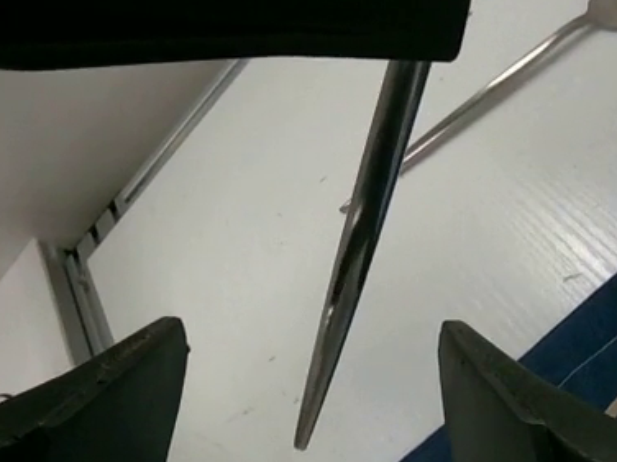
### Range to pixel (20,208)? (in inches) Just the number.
22.4

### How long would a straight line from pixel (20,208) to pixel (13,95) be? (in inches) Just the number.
4.4

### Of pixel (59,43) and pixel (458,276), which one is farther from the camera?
pixel (458,276)

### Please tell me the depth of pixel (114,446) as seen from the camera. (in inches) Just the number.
4.1

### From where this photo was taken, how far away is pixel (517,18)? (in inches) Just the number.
13.7

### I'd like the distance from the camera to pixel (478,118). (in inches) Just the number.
13.5

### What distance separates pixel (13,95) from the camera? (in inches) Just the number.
19.7

